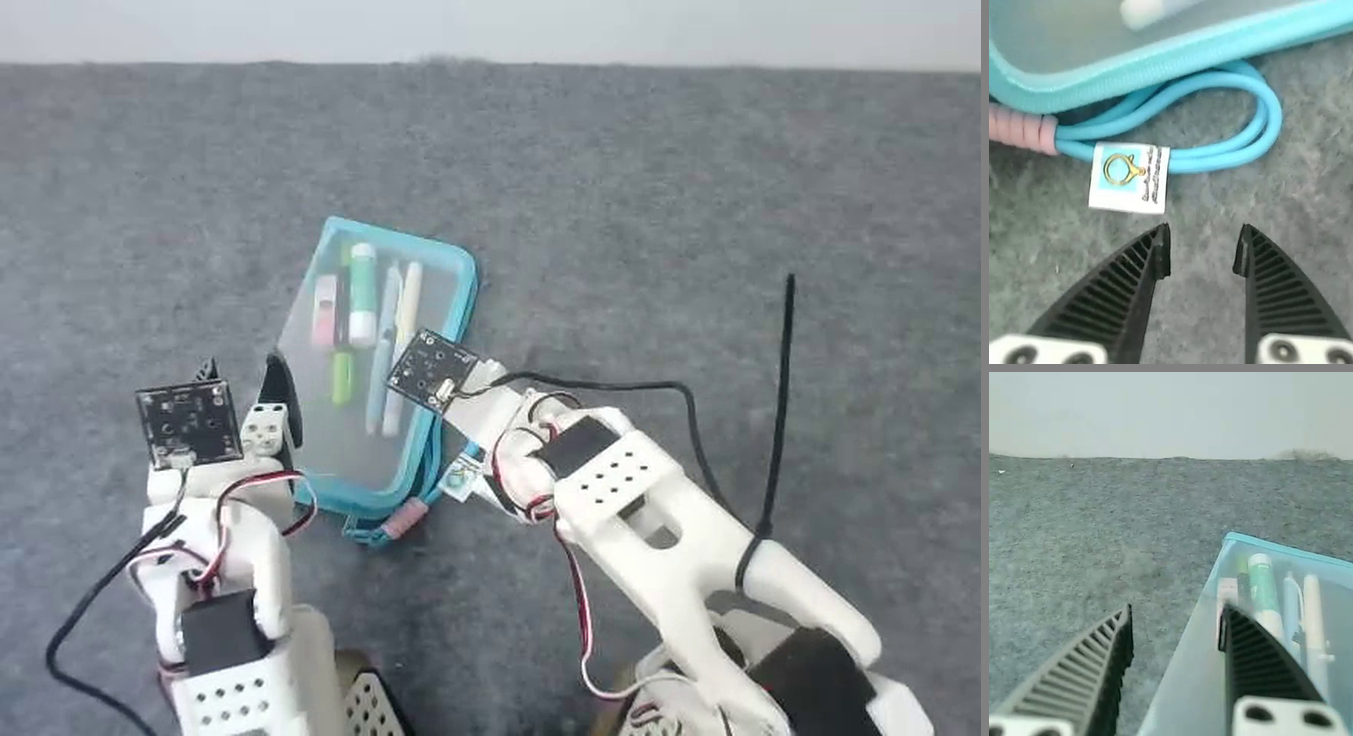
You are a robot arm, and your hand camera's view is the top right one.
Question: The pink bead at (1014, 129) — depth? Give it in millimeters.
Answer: 139 millimeters

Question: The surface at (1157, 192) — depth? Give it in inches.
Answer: 5.9 inches

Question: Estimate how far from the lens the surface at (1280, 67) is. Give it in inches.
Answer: 5.9 inches

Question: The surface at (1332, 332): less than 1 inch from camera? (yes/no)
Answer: No

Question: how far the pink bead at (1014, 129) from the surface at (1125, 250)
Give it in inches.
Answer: 2.6 inches

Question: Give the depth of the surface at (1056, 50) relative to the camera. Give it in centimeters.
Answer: 14.4 centimeters

